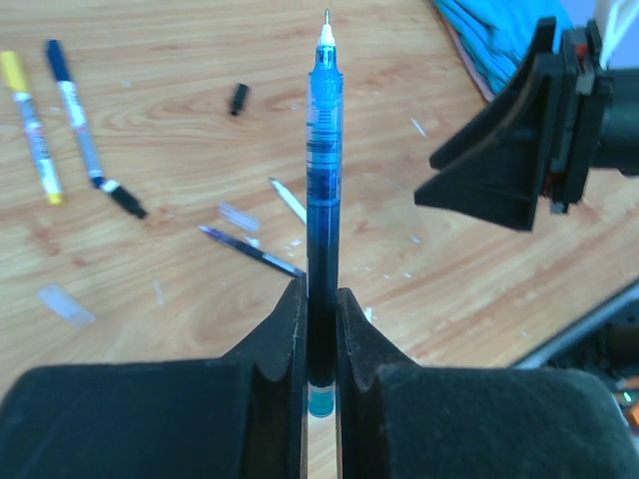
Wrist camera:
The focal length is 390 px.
<question>Tell me the distance from the viewpoint to the spot at pixel (494, 160). No need to be exact. Answer in a sentence.</question>
<answer>The distance between the lens and the spot at pixel (494, 160) is 0.23 meters.</answer>
<question>Tell me the distance from the viewpoint to the spot at pixel (188, 206). No need to be exact. Answer in a sentence.</question>
<answer>The distance between the lens and the spot at pixel (188, 206) is 0.36 meters.</answer>
<question>Tell me the distance from the viewpoint to the spot at pixel (322, 118). No need to be exact. Answer in a sentence.</question>
<answer>The distance between the lens and the spot at pixel (322, 118) is 0.10 meters.</answer>
<question>Tell me the distance from the viewpoint to the spot at pixel (506, 345). No need to be exact. Answer in a sentence.</question>
<answer>The distance between the lens and the spot at pixel (506, 345) is 0.44 meters.</answer>
<question>Tell me the distance from the viewpoint to the spot at pixel (457, 121). No need to be exact. Answer in a sentence.</question>
<answer>The distance between the lens and the spot at pixel (457, 121) is 0.50 meters.</answer>
<question>Tell me the distance from the viewpoint to the spot at pixel (95, 60). No need to be exact. Answer in a sentence.</question>
<answer>The distance between the lens and the spot at pixel (95, 60) is 0.36 meters.</answer>
<question>distance camera the spot at pixel (116, 206)
No need to be exact. Answer in a sentence.</question>
<answer>From where the picture was taken, the spot at pixel (116, 206) is about 0.33 meters away.</answer>
<question>Can you estimate how far the spot at pixel (506, 345) is from the spot at pixel (116, 206)? No need to be exact. Answer in a sentence.</question>
<answer>Taking depth into account, the spot at pixel (116, 206) and the spot at pixel (506, 345) are 0.43 meters apart.</answer>
